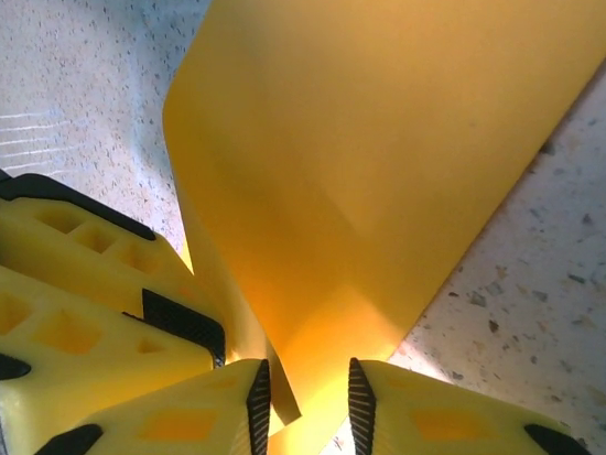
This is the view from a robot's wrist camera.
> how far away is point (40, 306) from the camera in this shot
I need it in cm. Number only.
8.1
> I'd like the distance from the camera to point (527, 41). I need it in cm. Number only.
6.6
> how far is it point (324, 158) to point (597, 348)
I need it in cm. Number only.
6.7
